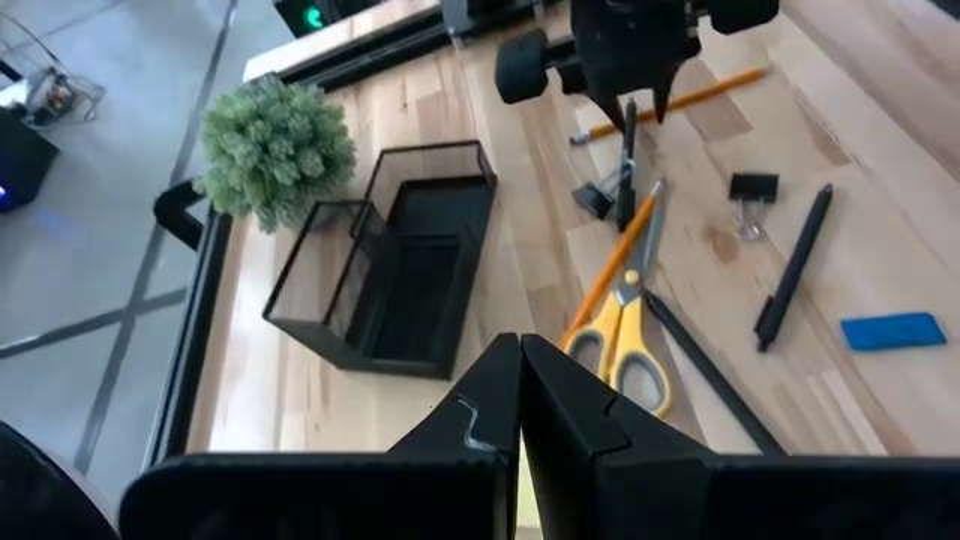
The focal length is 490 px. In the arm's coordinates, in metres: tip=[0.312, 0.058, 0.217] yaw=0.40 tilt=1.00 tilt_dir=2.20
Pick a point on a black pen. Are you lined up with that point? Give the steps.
Black pen: pixel (774, 306)
Spot straight below the gripper: (629, 516)
Error right in the picture ≈ 0.114 m
Error up in the picture ≈ 0.119 m
Picture right, in the arm's axes = (cos(yaw), sin(yaw)) = (cos(0.40), sin(0.40)) = (0.921, 0.389)
Picture up, in the arm's axes = (-sin(yaw), cos(yaw)) = (-0.389, 0.921)
Move = error right · picture right + error up · picture up = 0.114 · (0.921, 0.389) + 0.119 · (-0.389, 0.921) = (0.059, 0.154) m
Goal = tip + move = (0.312, 0.058) + (0.059, 0.154) = (0.371, 0.212) m
Distance to move = √(0.059² + 0.154²) = 0.165 m
Lined up (within 0.02 m)? 0.165 ≥ 0.02, so no
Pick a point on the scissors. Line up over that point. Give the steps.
Scissors: pixel (611, 335)
Spot straight below the gripper: (629, 516)
Error right in the picture ≈ 0.007 m (measured in the arm's xy plane; from this camera angle, the point appears left of the landing spot)
Error up in the picture ≈ 0.115 m
Picture right, in the arm's axes = (cos(yaw), sin(yaw)) = (cos(0.40), sin(0.40)) = (0.921, 0.389)
Picture up, in the arm's axes = (-sin(yaw), cos(yaw)) = (-0.389, 0.921)
Move = error right · picture right + error up · picture up = 0.007 · (0.921, 0.389) + 0.115 · (-0.389, 0.921) = (-0.038, 0.109) m
Goal = tip + move = (0.312, 0.058) + (-0.038, 0.109) = (0.274, 0.167) m
Distance to move = √((-0.038)² + 0.109²) = 0.115 m
Lined up to begin with (within 0.02 m)? 0.115 ≥ 0.02, so no
